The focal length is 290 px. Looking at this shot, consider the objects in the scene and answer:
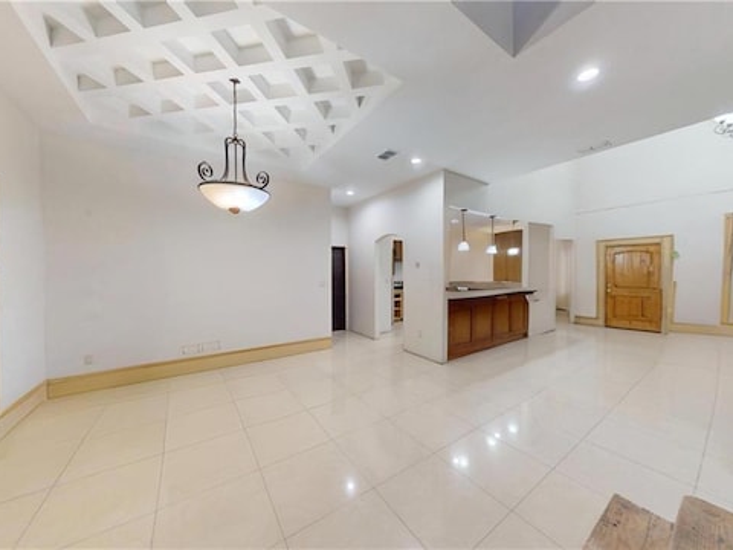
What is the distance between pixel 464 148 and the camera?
3.61 meters

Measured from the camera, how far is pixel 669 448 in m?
2.32

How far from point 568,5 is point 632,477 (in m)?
2.98

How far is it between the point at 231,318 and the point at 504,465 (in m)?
3.70

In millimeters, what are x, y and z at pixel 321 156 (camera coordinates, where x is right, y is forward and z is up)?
(-599, 3786, 1535)

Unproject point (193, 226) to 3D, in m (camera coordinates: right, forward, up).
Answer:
(-2.37, 3.92, 0.65)

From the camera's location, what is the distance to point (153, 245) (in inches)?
144

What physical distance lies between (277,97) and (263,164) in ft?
4.97

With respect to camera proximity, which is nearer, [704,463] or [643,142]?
[704,463]

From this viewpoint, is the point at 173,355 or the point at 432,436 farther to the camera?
the point at 173,355

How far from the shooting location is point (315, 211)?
4933 millimetres

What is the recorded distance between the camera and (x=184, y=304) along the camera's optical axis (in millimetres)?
3864

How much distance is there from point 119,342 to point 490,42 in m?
4.68

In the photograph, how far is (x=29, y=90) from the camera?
2.37 metres

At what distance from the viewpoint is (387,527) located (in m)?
1.62

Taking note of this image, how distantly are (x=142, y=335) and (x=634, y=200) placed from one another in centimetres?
960

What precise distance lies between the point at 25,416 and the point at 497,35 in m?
5.01

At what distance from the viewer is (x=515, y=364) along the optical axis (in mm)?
4296

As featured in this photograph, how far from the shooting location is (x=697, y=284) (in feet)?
20.0

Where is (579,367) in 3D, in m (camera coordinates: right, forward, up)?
(2.95, 4.16, -1.29)

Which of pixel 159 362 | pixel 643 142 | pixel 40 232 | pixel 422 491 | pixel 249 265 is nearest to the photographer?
pixel 422 491

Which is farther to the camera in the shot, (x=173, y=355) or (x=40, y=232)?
(x=173, y=355)

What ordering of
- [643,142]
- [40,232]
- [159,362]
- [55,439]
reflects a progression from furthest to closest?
[643,142], [159,362], [40,232], [55,439]
